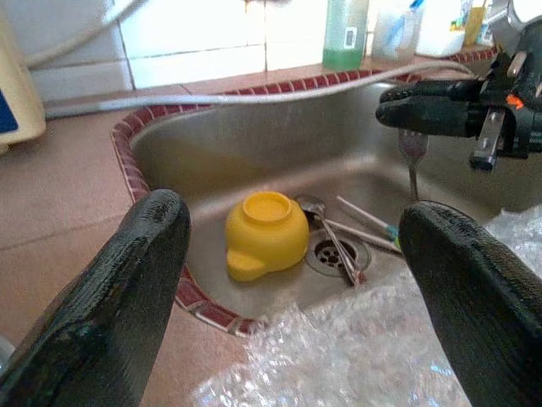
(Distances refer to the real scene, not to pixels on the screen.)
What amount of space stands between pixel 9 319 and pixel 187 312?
0.277ft

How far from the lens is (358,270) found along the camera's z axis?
40.1 centimetres

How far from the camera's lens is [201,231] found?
43.3 cm

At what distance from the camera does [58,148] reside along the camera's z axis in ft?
0.992

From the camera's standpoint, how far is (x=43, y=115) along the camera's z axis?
0.288 meters

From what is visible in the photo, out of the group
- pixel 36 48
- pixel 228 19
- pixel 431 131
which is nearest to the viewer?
pixel 431 131

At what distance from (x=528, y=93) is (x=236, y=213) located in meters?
0.295

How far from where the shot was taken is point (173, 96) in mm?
393

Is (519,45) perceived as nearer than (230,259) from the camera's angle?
Yes

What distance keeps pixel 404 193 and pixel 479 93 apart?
11.02 inches

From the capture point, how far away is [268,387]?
10.6 cm

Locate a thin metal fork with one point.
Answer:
(412, 162)

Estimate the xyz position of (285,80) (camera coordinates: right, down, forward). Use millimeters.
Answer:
(16, -169, 472)

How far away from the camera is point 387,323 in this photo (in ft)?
0.389

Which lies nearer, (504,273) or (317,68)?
(504,273)

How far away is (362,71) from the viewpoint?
0.518m

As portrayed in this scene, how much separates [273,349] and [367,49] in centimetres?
58.5

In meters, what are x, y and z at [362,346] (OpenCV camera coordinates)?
(0.029, 0.048, 0.113)
